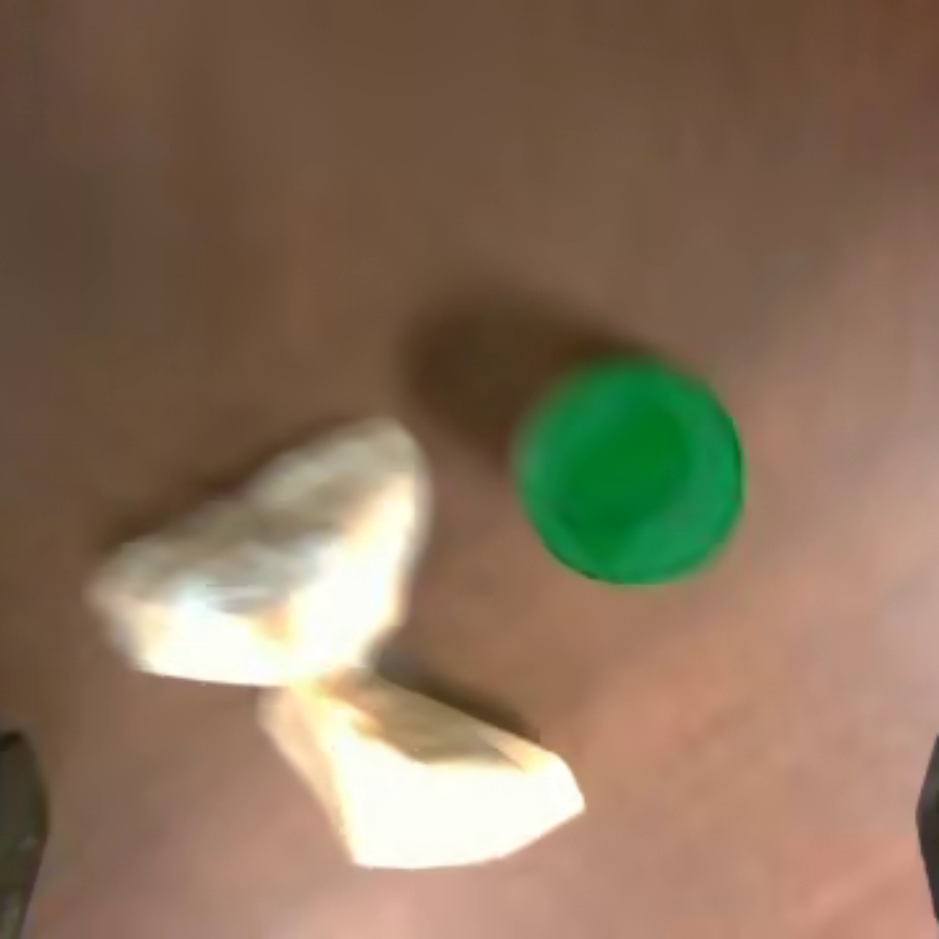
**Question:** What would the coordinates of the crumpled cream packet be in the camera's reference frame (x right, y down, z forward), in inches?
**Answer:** (-2.4, 2.4, 11.9)

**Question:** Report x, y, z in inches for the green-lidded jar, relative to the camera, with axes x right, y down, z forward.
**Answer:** (1.6, 0.0, 9.8)

